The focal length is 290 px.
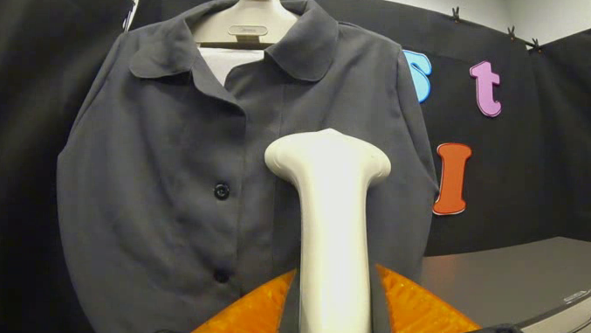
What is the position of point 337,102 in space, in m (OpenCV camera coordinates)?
(0.046, -0.082, 0.309)

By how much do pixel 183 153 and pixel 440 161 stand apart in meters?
0.973

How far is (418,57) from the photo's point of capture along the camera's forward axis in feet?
3.245

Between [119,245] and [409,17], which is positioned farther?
[409,17]

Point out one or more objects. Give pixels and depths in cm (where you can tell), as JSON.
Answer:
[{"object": "cream hanger", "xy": [246, 27]}, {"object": "grey cabinet", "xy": [539, 282], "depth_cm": 29.9}, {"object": "dark grey buttoned shirt", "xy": [163, 176], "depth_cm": 27.6}, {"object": "garment steamer", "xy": [333, 246], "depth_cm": 12.8}]

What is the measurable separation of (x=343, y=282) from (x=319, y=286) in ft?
0.035

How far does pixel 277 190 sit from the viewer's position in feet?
0.939

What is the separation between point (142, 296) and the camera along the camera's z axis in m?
0.249

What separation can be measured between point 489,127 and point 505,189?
0.324m

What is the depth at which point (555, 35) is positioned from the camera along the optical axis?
112.3 centimetres

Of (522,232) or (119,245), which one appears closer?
(119,245)

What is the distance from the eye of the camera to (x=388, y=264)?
27.2 cm

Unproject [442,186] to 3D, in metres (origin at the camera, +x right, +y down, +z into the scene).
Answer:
(0.557, 0.095, 0.991)

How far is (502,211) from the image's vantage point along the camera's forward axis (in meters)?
0.992

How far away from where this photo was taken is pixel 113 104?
0.280 meters

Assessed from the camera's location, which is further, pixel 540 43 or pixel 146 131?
pixel 540 43

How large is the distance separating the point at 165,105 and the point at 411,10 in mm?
1227

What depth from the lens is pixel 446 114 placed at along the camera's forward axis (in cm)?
99.1
